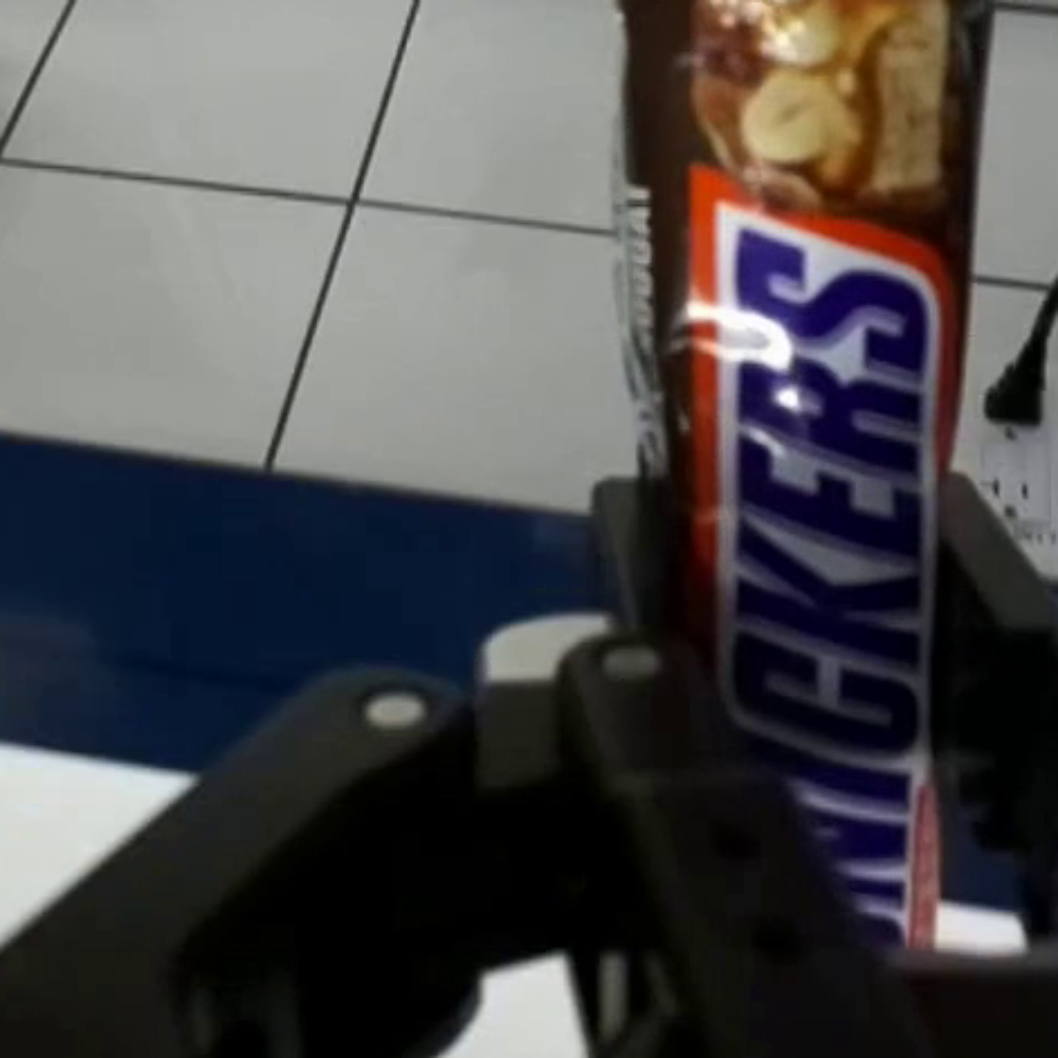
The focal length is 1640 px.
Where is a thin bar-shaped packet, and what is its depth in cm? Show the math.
Location: (807, 19)
Edges: (637, 403), (958, 411)
Span in pixels = sqrt((958 - 637)^2 + (411 - 403)^2) = 321 px
Physical span: about 2.8 cm
Depth = focal length * physical span / span in pixels = 1640 * 2.8 / 321 = 14.3 cm
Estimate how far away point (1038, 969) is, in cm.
9.4
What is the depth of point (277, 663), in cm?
33.3
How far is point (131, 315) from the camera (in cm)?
82.8
